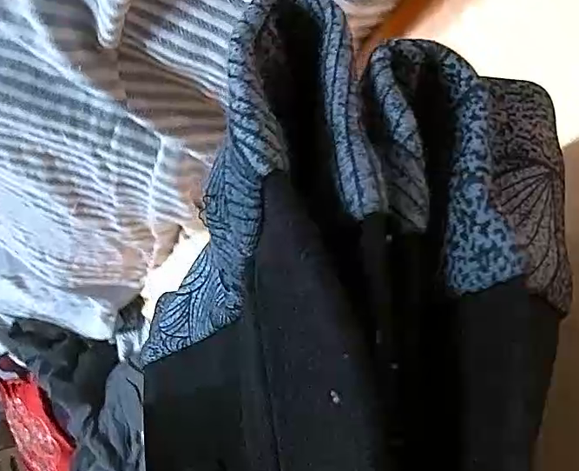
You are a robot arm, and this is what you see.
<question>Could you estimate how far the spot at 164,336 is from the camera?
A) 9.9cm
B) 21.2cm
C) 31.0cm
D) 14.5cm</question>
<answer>B</answer>
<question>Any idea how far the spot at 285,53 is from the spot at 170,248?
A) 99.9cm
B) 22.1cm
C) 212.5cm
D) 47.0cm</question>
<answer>D</answer>
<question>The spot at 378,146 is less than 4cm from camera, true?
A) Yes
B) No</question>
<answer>B</answer>
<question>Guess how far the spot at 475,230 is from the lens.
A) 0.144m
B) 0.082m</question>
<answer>B</answer>
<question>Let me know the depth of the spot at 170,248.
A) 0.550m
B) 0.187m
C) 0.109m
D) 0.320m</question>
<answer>A</answer>
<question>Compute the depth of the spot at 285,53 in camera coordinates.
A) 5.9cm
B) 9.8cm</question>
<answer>B</answer>
